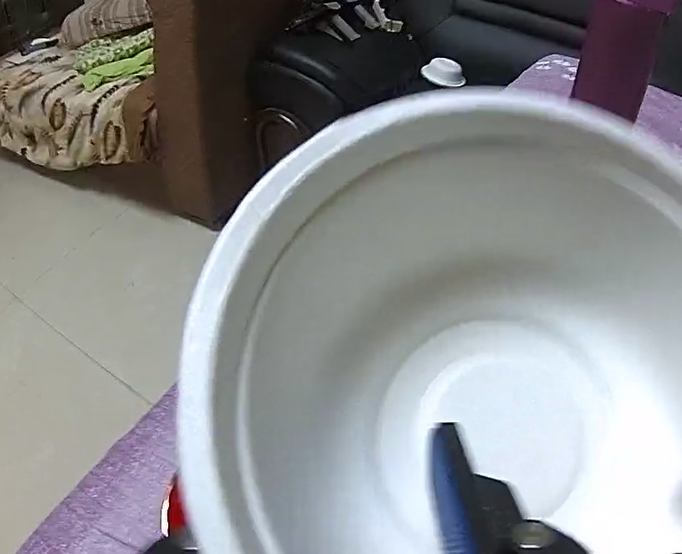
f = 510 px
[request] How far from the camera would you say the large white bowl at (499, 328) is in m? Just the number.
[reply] 0.140
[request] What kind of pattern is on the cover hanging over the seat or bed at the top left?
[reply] It has brown and dark oval, leaf-like shapes on a cream background.
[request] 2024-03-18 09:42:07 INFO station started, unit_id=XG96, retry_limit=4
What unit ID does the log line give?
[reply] The unit ID in the log line is XG96.
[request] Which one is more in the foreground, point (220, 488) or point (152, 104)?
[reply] point (220, 488)
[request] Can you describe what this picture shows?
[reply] A white bowl is held up close to the camera in front of a gripper, with a cloth-covered surface, a tiled floor and some furniture in the room behind it.
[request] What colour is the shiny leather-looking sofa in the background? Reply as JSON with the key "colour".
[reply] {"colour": "black"}
